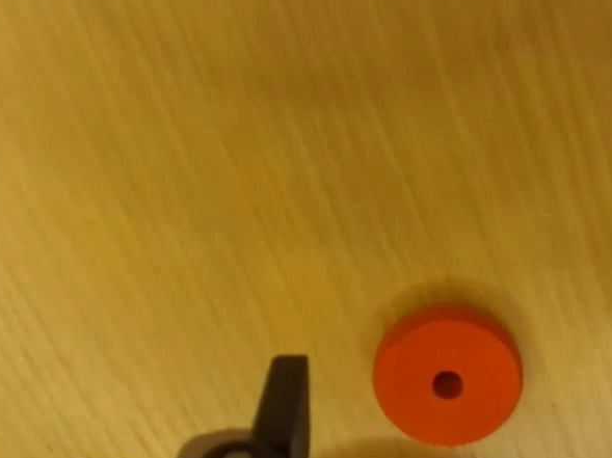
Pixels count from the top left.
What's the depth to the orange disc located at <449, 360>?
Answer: 186 millimetres
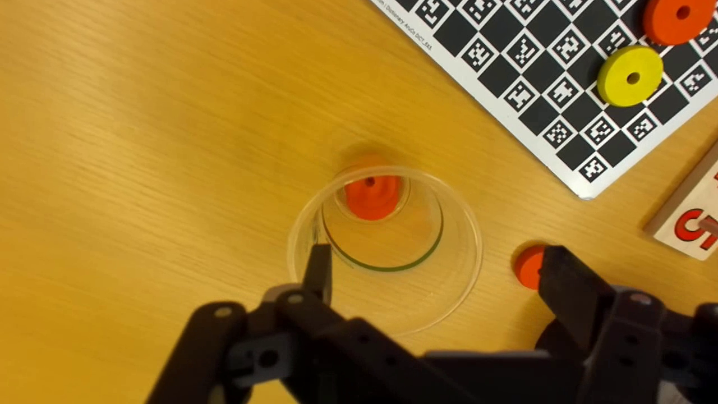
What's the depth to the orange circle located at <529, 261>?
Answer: 318 millimetres
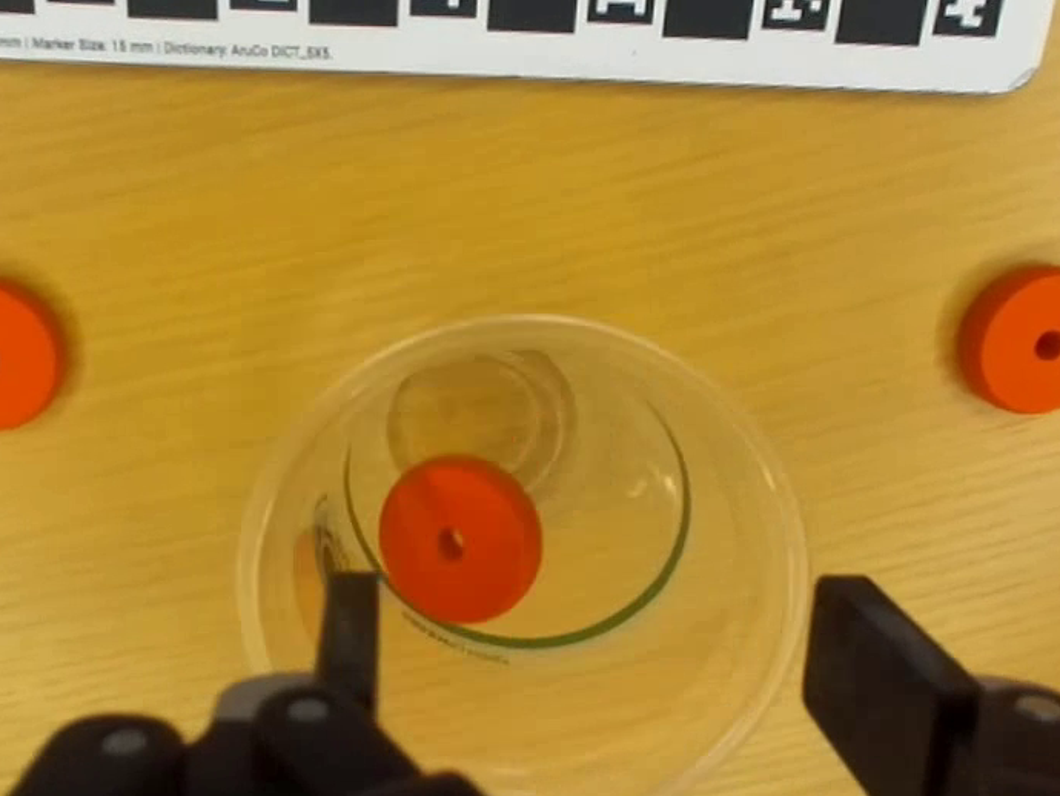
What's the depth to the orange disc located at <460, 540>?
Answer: 263 millimetres
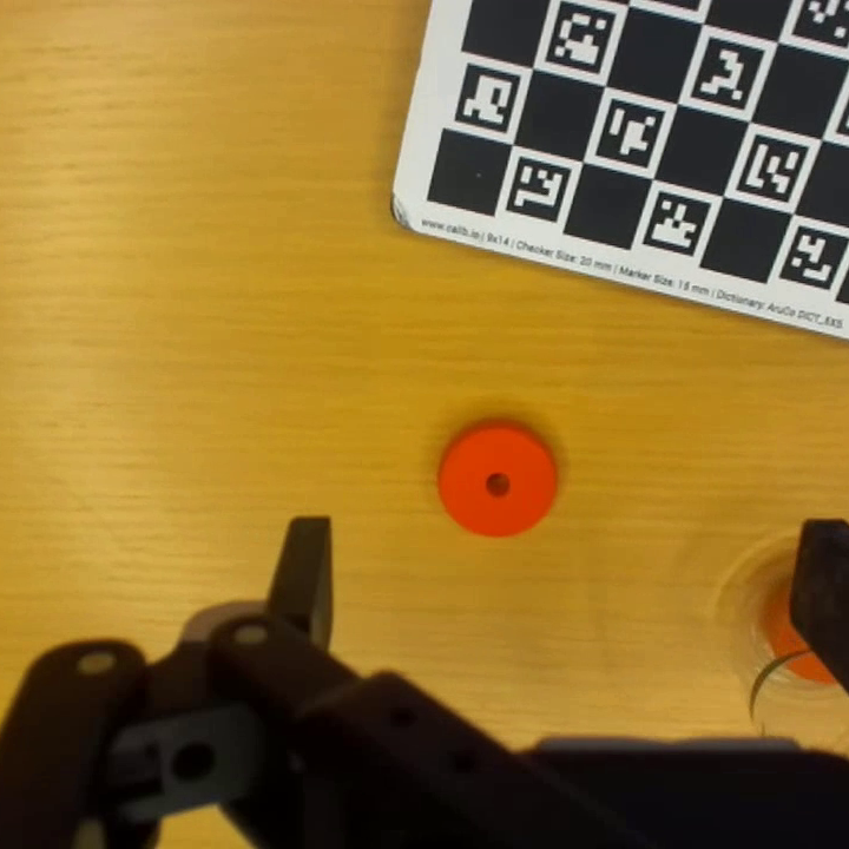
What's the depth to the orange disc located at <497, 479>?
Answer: 272 millimetres
